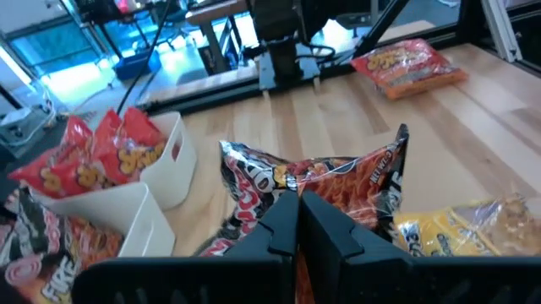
Order point [198, 72] and point [181, 209] by distance to the camera: which is closest?
point [181, 209]
Estimate how far from the lens point [450, 130] is. I need it in cm. Just the number.
36.5
Which of point [245, 185] and point [436, 108] is at the front, depth-wise?
point [245, 185]
Report the depth value at point [64, 44]. I need it in cm. Just the number.
371.4
dist point [245, 185] to point [64, 44]? I need it in cm. Just the number.
482.0
Camera-to-point [14, 78] range? I need it in cm. Just the number.
344.5
